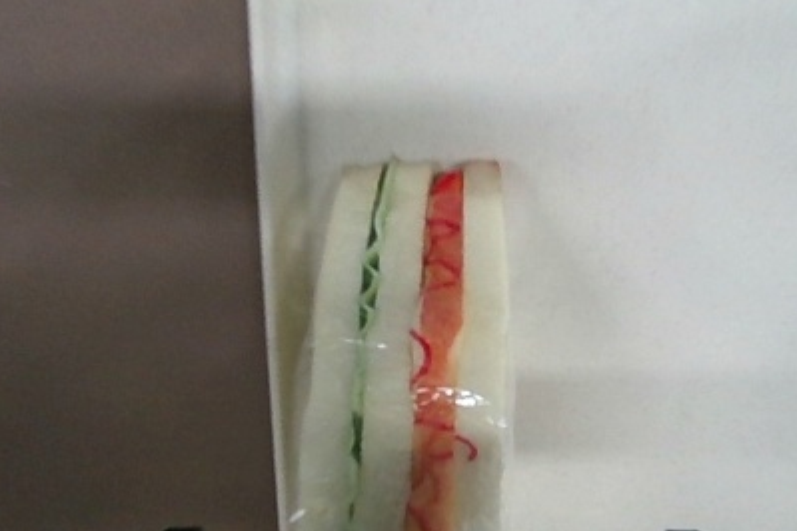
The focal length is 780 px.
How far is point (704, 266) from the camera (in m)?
0.244
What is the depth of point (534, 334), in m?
0.249
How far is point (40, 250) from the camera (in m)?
0.238
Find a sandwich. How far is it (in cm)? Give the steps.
Location: (404, 466)
Opposite edges: (297, 457), (504, 468)
Span in the image = √((504 - 297)² + (468 - 457)²) = 207 px
Actual span ≈ 4.9 cm
Distance from the camera = focal length × actual span / span in the image = 780 × 4.9 / 207 = 18.5 cm
